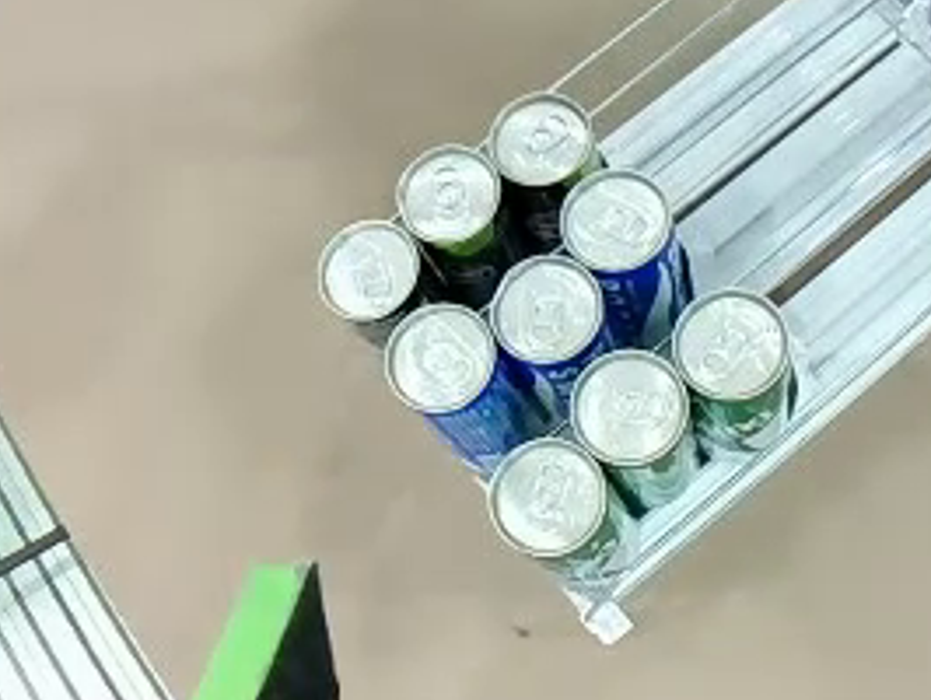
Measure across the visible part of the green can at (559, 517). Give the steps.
Actual size ≈ 4.7 cm
Edge pixels: (526, 551), (603, 474)
Size in pixels = √((603 − 526)² + (551 − 474)²) = 109 px
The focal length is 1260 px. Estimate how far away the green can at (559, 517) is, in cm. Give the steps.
Distance from the camera = focal length × actual size / size in pixels = 1260 × 4.7 / 109 = 54.3 cm
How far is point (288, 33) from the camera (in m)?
0.809
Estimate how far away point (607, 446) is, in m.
0.538
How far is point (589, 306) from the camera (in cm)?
56.5
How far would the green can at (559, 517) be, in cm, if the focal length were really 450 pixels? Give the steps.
Distance from the camera = focal length × actual size / size in pixels = 450 × 4.7 / 109 = 19.4 cm
